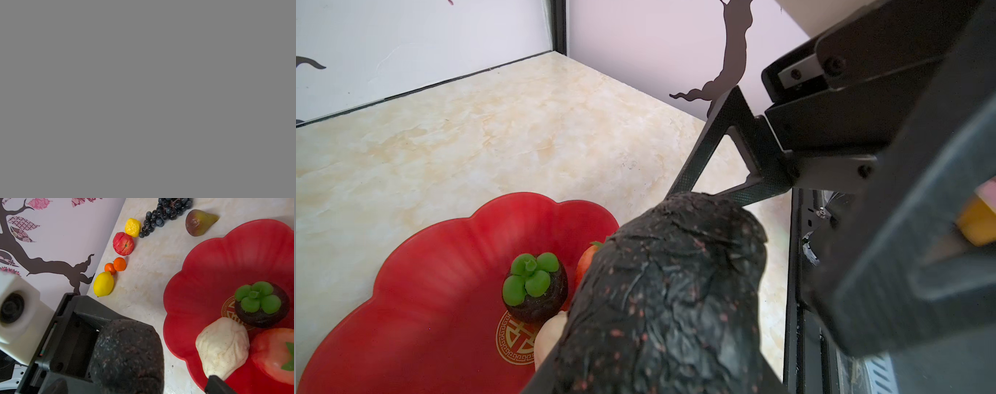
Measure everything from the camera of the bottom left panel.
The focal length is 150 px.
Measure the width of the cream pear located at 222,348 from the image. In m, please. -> About 0.079 m
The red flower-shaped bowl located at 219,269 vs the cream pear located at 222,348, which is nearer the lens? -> The cream pear
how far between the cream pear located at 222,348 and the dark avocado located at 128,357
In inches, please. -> About 6.7 in
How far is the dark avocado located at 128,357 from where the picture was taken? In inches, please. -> About 3.5 in
